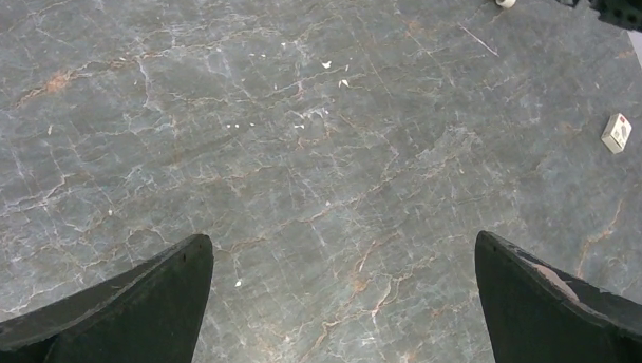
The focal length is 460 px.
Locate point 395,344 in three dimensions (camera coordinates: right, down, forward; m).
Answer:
(0.066, 0.144, 0.398)

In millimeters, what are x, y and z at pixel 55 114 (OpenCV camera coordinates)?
(-191, -48, 338)

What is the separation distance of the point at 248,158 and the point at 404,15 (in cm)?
26.6

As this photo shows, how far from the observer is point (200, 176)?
36.9cm

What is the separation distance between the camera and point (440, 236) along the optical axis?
452 millimetres

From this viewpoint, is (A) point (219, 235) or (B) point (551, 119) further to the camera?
(B) point (551, 119)

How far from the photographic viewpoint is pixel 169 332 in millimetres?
114

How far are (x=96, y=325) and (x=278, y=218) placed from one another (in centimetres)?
30.3

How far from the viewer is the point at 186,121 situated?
377 mm

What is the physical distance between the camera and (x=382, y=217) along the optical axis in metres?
0.429

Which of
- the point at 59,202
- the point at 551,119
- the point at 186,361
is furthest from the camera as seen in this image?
the point at 551,119

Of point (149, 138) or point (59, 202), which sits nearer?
point (59, 202)

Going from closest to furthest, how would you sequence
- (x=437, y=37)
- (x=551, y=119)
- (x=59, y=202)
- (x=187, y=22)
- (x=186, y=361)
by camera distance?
(x=186, y=361) → (x=59, y=202) → (x=187, y=22) → (x=437, y=37) → (x=551, y=119)

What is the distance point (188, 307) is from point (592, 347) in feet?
0.325

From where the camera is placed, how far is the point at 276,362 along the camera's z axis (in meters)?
0.352

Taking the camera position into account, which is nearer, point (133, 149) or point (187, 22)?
point (133, 149)

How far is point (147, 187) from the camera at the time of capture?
0.350m

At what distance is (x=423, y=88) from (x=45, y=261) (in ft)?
1.258

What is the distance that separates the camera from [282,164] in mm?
402

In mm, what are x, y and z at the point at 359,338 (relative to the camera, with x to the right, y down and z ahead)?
(33, 133, 385)

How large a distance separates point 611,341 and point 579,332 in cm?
1.1

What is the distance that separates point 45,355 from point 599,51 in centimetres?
80.7

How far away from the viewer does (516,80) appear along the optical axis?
22.52 inches
